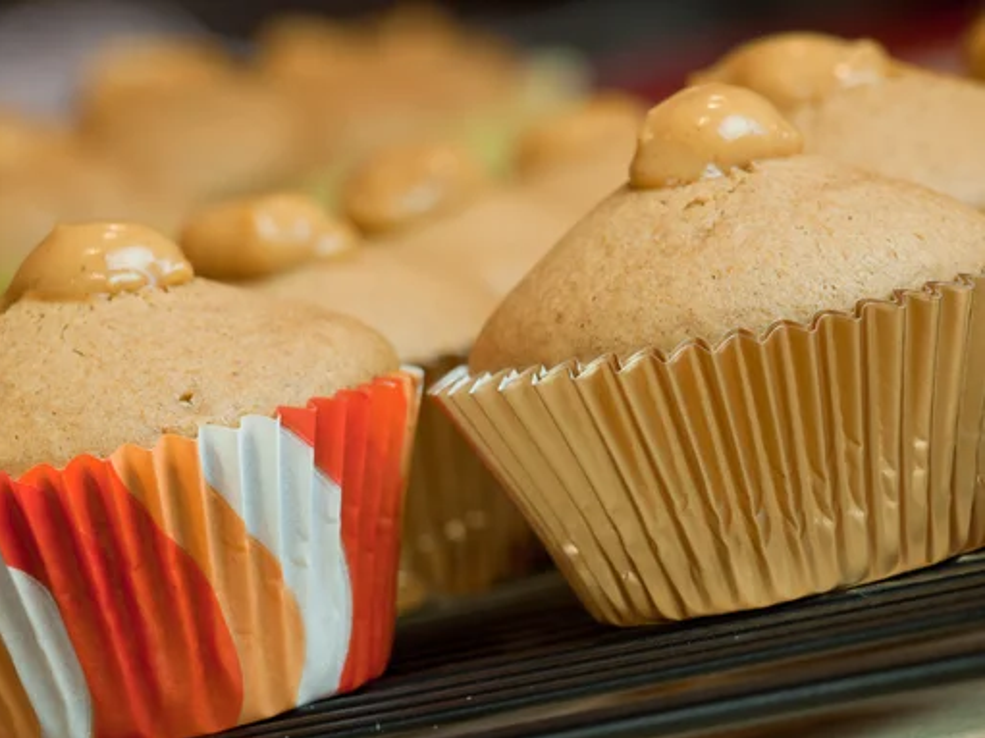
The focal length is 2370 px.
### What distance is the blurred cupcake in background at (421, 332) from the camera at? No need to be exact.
~13in

